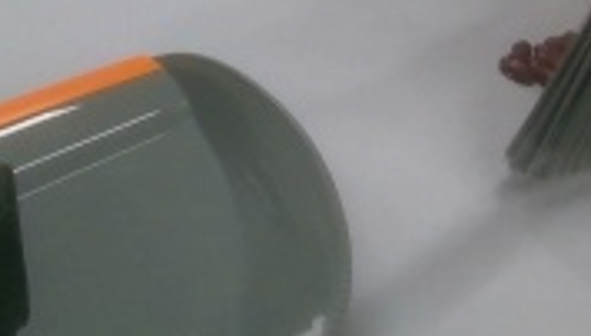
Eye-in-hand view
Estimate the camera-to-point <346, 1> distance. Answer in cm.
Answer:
It's 30.9 cm away.
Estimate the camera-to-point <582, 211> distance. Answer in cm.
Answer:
It's 23.8 cm away.
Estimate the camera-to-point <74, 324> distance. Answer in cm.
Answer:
It's 18.1 cm away.
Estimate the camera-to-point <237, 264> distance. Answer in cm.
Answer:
It's 20.1 cm away.
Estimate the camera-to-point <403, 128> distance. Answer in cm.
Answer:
It's 25.5 cm away.
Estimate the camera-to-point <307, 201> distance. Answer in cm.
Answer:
It's 19.6 cm away.
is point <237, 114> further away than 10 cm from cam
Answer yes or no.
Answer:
yes
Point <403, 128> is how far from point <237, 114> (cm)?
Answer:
Best guess: 6.5 cm.
